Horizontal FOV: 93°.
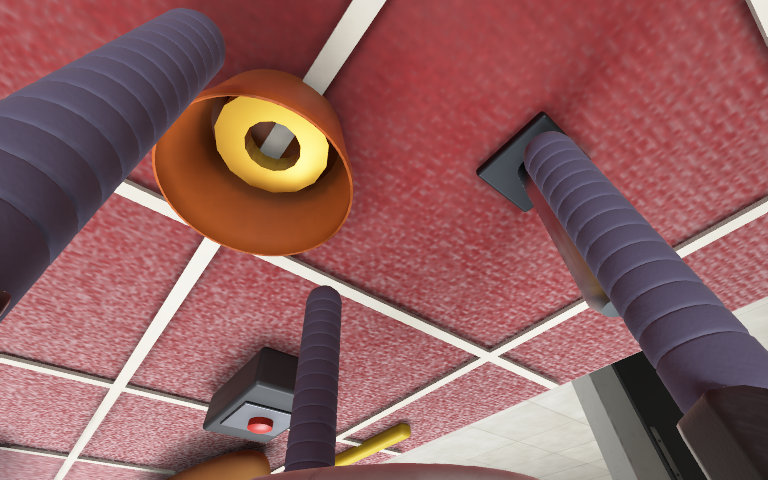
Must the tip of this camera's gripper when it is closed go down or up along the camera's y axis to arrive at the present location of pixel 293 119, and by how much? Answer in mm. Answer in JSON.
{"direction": "up", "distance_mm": 31}

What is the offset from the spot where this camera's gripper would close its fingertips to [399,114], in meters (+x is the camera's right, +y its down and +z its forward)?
(0.016, -0.038, 0.038)

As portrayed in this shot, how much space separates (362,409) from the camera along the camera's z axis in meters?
0.410

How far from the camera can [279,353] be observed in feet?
1.035

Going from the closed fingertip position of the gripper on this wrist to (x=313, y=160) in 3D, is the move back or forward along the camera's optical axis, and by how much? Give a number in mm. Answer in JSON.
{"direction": "forward", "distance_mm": 36}

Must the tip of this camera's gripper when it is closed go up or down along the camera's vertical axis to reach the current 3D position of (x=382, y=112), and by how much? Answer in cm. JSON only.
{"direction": "up", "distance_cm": 3.9}

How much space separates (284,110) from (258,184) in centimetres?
4.3

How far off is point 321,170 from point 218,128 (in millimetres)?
49

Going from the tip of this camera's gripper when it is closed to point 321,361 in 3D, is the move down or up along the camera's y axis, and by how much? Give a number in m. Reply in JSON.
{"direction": "down", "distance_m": 0.071}

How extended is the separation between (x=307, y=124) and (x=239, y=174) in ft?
0.147

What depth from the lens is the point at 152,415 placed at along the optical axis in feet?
1.329

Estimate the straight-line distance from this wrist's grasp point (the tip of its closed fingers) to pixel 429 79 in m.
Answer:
0.064

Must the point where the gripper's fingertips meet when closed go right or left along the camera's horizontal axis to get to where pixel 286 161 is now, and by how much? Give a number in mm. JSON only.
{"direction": "left", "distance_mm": 41}

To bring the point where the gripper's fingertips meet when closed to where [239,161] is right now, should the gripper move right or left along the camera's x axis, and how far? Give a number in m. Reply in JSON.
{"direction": "left", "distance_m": 0.061}

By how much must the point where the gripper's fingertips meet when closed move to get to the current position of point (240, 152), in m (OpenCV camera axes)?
(-0.059, -0.018, 0.032)

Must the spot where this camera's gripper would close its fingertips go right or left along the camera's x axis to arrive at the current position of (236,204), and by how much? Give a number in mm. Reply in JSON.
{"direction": "left", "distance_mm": 67}

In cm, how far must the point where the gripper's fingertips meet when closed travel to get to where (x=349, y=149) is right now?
5.6

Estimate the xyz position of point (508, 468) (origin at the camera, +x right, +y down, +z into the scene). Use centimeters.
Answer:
(111.0, 203.7, 323.2)

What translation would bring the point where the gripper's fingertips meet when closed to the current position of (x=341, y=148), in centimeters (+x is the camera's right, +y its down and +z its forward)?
(-0.8, -1.3, 0.1)

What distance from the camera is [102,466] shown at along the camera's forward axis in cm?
51.7
